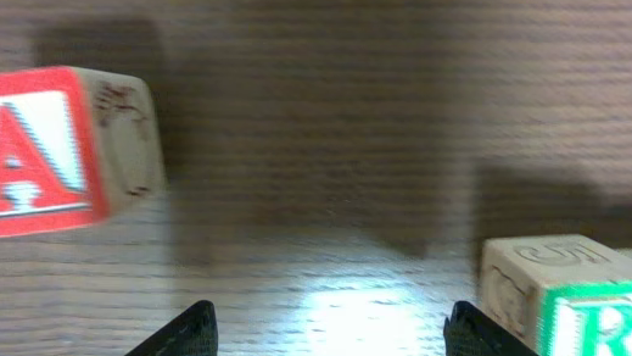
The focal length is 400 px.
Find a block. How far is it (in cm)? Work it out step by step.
Position in the image: (49, 146)
Endpoints: (37, 70), (58, 229)
Span in the image = sqrt((58 - 37)^2 + (229 - 70)^2) = 160 px
Actual span: about 3.0 cm
Depth = focal length * actual span / span in the image = 400 * 3.0 / 160 = 7.5 cm
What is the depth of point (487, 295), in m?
0.11
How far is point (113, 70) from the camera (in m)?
0.10
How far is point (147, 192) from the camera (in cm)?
9.3
